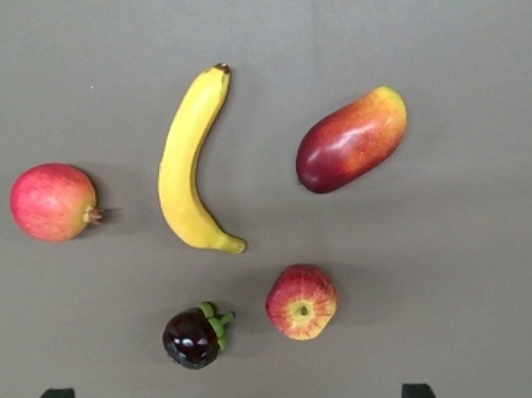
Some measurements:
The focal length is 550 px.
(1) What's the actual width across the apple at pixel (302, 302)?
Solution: 6.3 cm
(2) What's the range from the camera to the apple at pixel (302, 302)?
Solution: 53.2 cm
